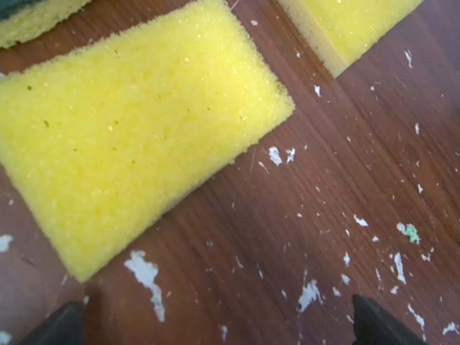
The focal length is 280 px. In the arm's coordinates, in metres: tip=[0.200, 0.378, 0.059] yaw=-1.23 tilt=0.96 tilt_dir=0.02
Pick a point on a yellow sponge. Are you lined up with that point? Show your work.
Yellow sponge: pixel (124, 129)
Spot straight below the gripper: (185, 311)
Gap right in the picture ≈ -0.036 m
Gap up in the picture ≈ 0.061 m
Picture right, in the arm's axes = (cos(yaw), sin(yaw)) = (cos(-1.23), sin(-1.23)) = (0.334, -0.942)
Picture up, in the arm's axes = (-sin(yaw), cos(yaw)) = (0.942, 0.334)
Move = gap right * picture right + gap up * picture up = -0.036 * (0.334, -0.942) + 0.061 * (0.942, 0.334) = (0.045, 0.054) m
Target = tip + move = (0.200, 0.378) + (0.045, 0.054) = (0.245, 0.432) m
Length of the move = sqrt(0.045^2 + 0.054^2) = 0.070 m
Lined up (within 0.02 m)? 0.070 >= 0.02, so no
